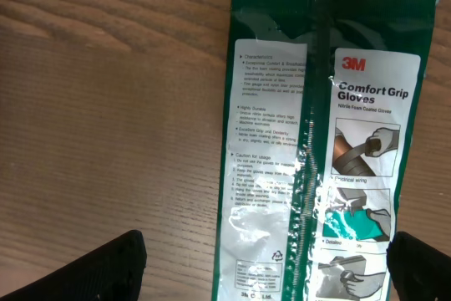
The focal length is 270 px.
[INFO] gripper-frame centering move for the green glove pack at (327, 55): right: 1.7 in, up: 2.0 in
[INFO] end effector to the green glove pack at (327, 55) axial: 4.7 in
